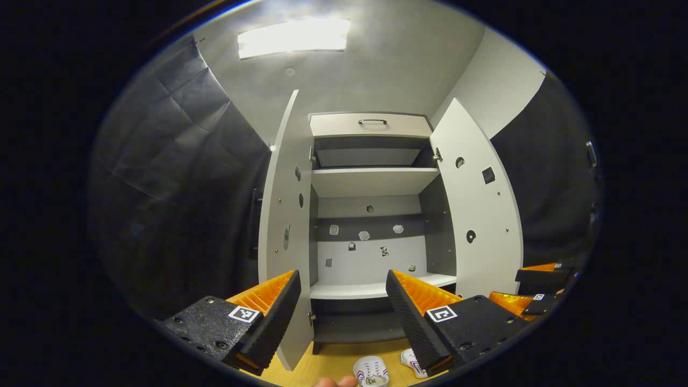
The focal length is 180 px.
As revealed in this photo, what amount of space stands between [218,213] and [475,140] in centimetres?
94.7

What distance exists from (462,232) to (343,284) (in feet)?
1.688

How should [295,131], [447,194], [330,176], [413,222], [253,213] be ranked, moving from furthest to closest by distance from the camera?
[253,213]
[413,222]
[330,176]
[447,194]
[295,131]

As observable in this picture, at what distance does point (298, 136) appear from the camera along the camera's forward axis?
410 millimetres

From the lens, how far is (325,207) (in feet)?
2.542

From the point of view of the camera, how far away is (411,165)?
0.809 metres

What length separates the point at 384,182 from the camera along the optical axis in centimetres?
64.8

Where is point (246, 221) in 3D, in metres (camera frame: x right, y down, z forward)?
(-0.533, 0.164, 0.823)

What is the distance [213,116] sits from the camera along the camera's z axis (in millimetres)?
531

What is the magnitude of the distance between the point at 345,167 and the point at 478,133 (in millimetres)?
629

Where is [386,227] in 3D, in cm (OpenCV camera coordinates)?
(18.5, 16.4, 72.5)

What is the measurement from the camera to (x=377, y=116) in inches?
25.35

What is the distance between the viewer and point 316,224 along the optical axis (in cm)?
72.7

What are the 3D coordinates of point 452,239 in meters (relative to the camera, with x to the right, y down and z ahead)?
(0.345, 0.161, 0.449)

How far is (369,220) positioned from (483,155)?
550 mm

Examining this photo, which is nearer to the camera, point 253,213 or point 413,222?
point 413,222

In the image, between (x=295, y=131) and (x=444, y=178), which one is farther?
(x=444, y=178)

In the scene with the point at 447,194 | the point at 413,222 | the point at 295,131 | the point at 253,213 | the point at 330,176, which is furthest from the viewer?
the point at 253,213

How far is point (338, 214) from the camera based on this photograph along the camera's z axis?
759mm

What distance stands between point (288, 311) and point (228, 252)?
0.740m

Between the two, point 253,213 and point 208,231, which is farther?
point 253,213

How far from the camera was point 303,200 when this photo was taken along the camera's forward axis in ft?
1.489

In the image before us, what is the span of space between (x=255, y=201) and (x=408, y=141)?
90.4 cm
